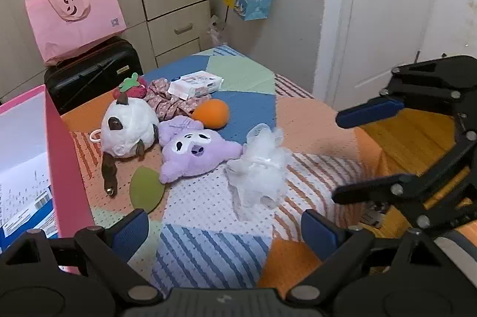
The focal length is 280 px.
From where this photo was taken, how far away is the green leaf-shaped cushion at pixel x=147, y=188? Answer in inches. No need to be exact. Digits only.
11
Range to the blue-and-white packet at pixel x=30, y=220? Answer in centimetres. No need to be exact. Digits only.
26
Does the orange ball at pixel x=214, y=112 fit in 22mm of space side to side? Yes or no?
no
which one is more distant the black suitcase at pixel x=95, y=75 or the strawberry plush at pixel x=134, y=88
black suitcase
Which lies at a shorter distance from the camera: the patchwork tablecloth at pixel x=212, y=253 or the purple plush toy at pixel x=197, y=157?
patchwork tablecloth
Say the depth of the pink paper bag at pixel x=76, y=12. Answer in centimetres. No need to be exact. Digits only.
75
